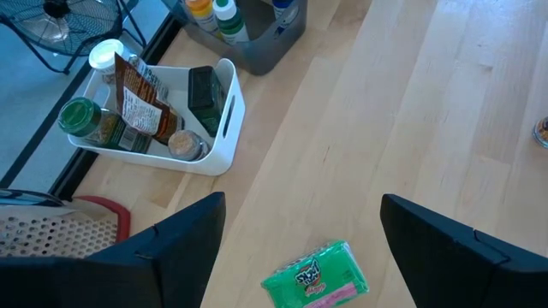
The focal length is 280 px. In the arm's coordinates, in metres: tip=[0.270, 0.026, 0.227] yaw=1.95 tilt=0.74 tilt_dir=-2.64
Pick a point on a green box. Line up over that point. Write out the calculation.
Green box: at (317, 275)
Where the gripper would land: (308, 248)
Error right in the image: about 0.007 m
Error up in the image: about -0.029 m
Image right, in the arm's axes = (cos(yaw), sin(yaw)) = (cos(1.95), sin(1.95)) = (-0.370, 0.929)
Image up, in the arm's axes = (-sin(yaw), cos(yaw)) = (-0.929, -0.370)
Move = error right * image right + error up * image up = 0.007 * (-0.370, 0.929) + (-0.029) * (-0.929, -0.370) = (0.024, 0.017) m
Goal = tip + move = (0.270, 0.026) + (0.024, 0.017) = (0.294, 0.043) m
Distance to move = sqrt(0.024^2 + 0.017^2) = 0.029 m
Lined up already (within 0.02 m)? 0.029 >= 0.02, so no
